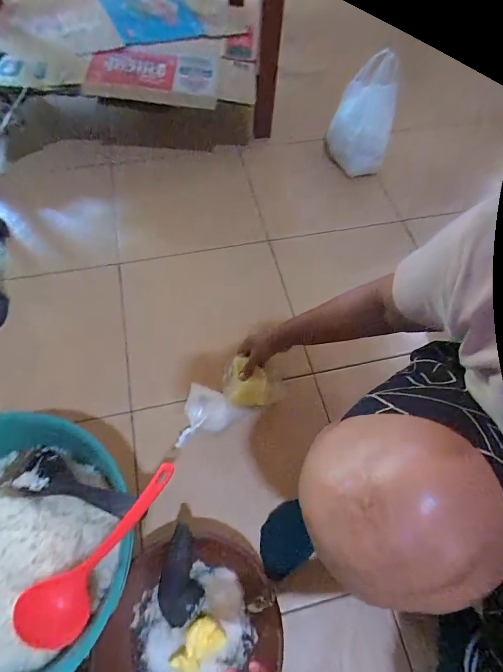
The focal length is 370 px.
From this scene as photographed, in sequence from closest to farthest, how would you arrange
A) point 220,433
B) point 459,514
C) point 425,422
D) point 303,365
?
point 459,514 → point 425,422 → point 220,433 → point 303,365

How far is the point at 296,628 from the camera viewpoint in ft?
1.958

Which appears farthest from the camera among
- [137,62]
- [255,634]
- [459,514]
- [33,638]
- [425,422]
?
[137,62]

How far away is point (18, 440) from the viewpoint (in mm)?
610

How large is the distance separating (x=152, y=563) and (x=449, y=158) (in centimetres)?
127.8

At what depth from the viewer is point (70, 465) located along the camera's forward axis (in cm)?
61.0

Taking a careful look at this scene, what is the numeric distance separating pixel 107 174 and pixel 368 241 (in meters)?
0.850

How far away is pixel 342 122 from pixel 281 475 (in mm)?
930

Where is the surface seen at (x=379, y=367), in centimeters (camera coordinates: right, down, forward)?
(27.8, 6.8, 79.7)

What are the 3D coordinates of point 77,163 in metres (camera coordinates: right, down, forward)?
(-0.539, -0.534, 1.131)

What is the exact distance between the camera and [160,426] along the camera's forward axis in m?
0.736

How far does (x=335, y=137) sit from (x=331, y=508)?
1034 millimetres

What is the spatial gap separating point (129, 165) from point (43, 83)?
0.289 m

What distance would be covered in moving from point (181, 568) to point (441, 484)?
0.489m

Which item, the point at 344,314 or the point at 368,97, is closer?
the point at 344,314

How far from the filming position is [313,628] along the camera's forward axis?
59.4 cm

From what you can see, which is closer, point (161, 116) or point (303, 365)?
point (303, 365)

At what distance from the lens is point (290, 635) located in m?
0.592

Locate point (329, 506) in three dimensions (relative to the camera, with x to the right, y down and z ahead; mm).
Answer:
(56, 122, 263)

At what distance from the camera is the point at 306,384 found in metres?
0.780

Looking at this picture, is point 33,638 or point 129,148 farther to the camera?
point 129,148

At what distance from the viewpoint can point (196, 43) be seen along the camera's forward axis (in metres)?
0.994

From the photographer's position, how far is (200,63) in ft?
3.200
